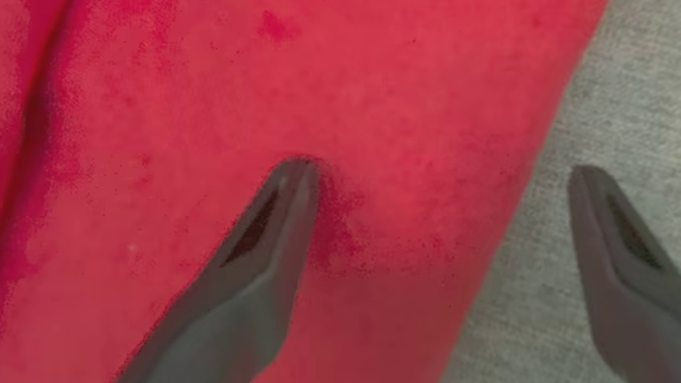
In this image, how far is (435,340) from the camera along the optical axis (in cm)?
13.1

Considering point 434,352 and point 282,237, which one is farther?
point 434,352

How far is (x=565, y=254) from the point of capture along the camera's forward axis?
0.399ft

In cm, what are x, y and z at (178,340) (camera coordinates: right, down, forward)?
(-1.8, 1.7, 7.7)

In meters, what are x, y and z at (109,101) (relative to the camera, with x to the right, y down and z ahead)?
(-0.051, -0.020, 0.145)

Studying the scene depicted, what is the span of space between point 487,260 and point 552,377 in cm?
2.8

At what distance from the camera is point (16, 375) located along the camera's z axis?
0.577 feet

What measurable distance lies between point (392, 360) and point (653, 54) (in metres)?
0.080

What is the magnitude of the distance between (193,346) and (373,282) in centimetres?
6.1

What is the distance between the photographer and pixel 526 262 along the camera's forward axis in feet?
0.412

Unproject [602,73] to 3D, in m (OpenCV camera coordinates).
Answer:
(0.049, -0.022, 0.114)

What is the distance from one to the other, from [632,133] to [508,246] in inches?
1.29

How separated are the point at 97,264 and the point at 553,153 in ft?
0.356

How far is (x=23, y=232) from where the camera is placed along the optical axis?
0.165 meters

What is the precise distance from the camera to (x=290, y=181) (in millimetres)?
105

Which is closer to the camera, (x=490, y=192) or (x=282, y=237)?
(x=282, y=237)

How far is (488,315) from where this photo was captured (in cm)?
13.0

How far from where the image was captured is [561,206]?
0.397ft

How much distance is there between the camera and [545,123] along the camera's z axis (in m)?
0.115

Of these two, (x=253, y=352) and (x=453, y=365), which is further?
(x=453, y=365)

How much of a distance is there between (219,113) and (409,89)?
0.042m
